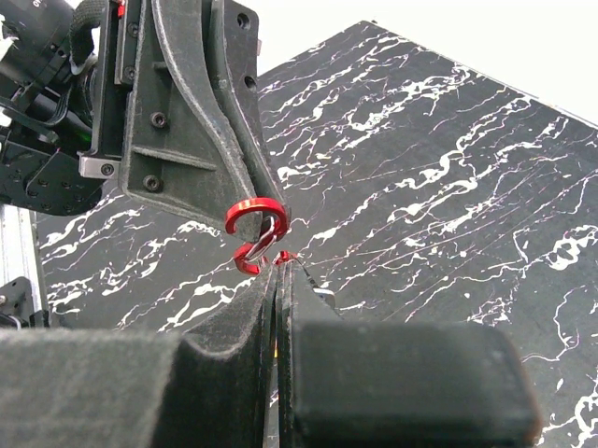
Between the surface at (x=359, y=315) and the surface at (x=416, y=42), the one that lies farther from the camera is the surface at (x=416, y=42).
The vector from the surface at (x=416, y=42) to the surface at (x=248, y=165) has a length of 62.9 cm.
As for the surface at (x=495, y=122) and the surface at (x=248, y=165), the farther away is the surface at (x=495, y=122).
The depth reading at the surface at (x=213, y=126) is 14.6 cm.
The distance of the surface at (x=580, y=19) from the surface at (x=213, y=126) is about 52.6 cm.
